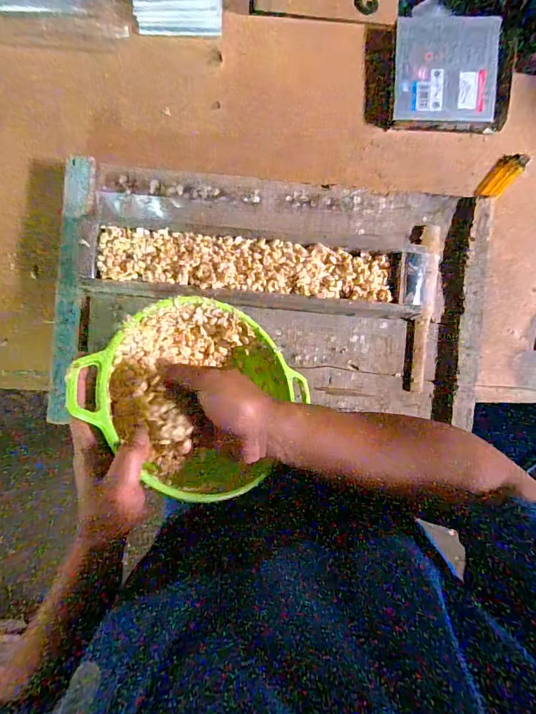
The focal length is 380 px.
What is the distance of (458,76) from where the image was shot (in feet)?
1.670

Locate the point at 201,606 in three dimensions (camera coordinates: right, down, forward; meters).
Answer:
(-0.059, 0.221, 0.336)

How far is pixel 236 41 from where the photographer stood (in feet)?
1.738

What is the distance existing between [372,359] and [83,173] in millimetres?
443

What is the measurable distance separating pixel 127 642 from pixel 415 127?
2.210 ft

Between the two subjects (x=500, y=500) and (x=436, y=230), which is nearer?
(x=500, y=500)

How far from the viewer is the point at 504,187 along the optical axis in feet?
1.794

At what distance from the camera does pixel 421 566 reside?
0.334m

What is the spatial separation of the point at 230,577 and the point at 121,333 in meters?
0.250

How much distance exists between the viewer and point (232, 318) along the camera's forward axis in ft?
1.438

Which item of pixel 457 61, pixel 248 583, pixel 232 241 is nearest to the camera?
pixel 248 583

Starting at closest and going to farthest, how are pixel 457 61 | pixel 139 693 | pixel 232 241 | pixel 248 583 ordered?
pixel 139 693, pixel 248 583, pixel 232 241, pixel 457 61

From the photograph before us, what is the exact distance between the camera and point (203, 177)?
50.1cm

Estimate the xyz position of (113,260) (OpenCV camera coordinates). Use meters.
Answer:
(-0.186, -0.116, 0.458)

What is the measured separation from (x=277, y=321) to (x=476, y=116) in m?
0.388

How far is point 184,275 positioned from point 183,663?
0.385m

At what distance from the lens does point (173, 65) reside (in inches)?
20.62

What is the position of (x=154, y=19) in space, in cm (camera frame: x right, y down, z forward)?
(-15.1, -45.1, 50.7)

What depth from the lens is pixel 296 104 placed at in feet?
1.761

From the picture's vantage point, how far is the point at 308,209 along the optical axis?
1.662ft

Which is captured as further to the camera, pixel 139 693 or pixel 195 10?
pixel 195 10

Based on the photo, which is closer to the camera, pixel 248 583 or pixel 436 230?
pixel 248 583

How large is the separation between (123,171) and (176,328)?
228 mm
